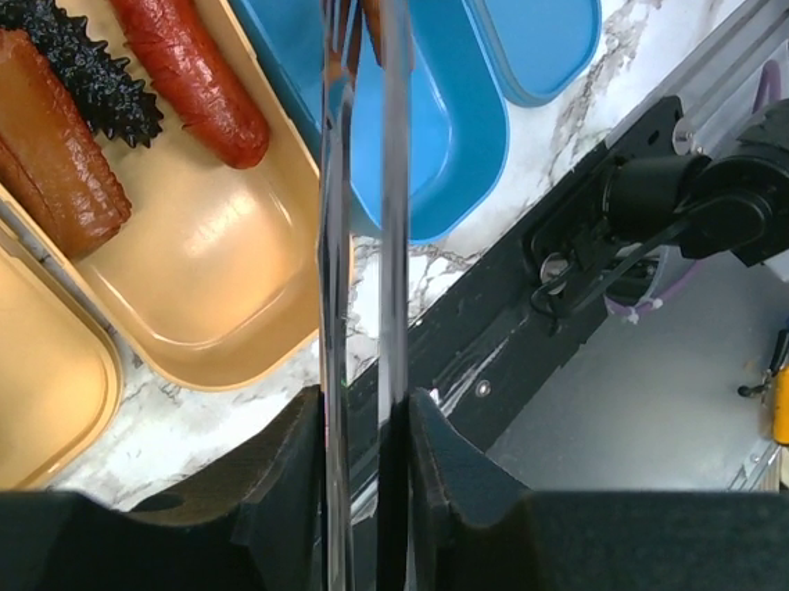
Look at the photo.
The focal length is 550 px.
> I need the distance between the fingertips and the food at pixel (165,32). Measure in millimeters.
157 millimetres.
